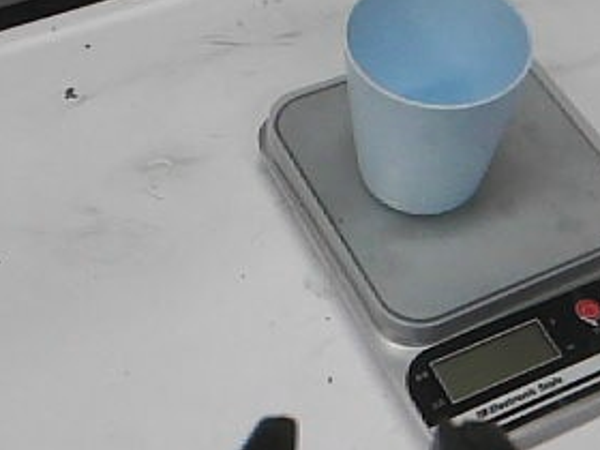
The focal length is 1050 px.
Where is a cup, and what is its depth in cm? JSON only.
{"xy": [438, 48], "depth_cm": 45.5}
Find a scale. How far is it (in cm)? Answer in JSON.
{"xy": [528, 309], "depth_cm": 45.5}
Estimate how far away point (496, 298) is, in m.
0.44
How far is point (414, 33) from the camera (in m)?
0.45
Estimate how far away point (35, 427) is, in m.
0.43
